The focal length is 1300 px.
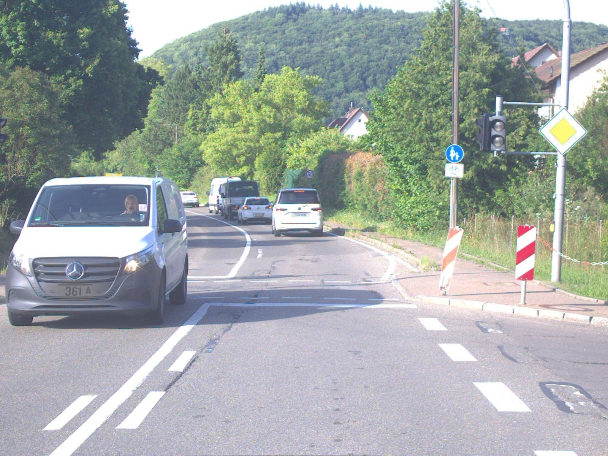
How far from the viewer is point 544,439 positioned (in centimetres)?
841

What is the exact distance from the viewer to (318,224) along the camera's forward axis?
5031cm

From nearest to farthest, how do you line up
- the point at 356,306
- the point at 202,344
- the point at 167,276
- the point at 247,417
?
the point at 247,417, the point at 202,344, the point at 167,276, the point at 356,306

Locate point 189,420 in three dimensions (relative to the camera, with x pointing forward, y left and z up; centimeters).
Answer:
(904, 79, -133)

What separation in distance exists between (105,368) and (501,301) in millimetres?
7921

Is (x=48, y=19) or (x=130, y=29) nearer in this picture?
(x=48, y=19)

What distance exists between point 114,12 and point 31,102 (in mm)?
24870

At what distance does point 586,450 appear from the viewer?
805cm

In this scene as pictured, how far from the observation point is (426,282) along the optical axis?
23454 millimetres

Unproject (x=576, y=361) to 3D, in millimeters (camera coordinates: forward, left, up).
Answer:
(12732, -2655, -1297)

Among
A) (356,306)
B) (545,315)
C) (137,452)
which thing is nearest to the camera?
(137,452)

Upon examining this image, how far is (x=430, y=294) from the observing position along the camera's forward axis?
2082cm

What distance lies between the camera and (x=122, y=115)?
65.3 metres

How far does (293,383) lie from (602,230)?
65.5 ft

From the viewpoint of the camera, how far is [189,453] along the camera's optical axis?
7958mm

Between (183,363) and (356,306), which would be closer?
(183,363)

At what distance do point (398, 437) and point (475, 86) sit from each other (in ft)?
119

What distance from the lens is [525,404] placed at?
32.5 feet

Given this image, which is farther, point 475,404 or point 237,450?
point 475,404

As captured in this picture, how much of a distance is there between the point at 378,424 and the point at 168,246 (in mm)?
7611

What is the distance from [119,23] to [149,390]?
5448cm

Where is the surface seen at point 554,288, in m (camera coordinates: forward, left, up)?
(21.96, -4.20, -1.00)

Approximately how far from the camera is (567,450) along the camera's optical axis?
8.04 meters
